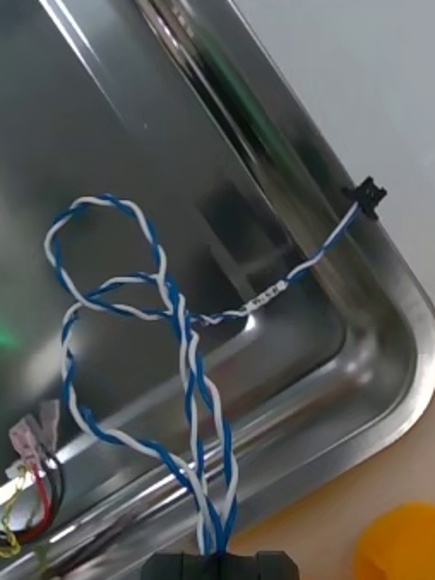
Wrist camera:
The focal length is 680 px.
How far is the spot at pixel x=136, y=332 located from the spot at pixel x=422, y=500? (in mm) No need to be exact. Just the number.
133
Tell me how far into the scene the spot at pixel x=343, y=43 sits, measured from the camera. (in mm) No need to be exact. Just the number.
249
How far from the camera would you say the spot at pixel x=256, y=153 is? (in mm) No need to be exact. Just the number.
253
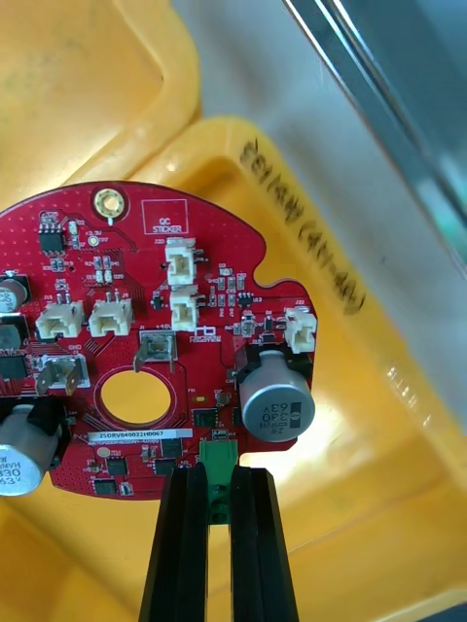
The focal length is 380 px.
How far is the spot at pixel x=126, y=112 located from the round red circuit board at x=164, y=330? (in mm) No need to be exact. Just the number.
165
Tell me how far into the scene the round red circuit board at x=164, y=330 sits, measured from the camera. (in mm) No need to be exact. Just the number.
95
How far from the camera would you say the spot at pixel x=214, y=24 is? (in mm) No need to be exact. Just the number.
194
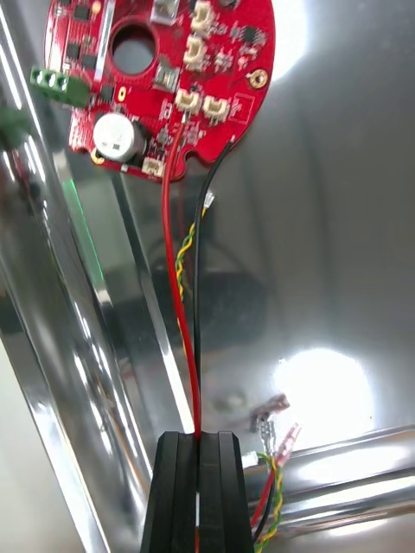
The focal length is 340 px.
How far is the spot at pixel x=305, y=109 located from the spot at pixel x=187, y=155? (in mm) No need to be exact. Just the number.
54
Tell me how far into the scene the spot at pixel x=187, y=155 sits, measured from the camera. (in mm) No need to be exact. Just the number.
138
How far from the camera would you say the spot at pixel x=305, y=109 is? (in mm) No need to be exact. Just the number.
142
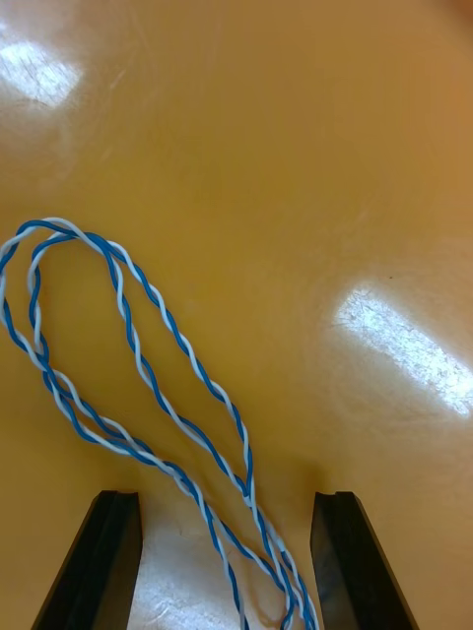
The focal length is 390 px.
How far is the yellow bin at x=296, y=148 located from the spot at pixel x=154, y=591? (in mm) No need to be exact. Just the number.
124
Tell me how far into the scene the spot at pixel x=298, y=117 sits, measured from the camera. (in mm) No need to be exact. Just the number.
90
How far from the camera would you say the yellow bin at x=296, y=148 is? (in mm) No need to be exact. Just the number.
92
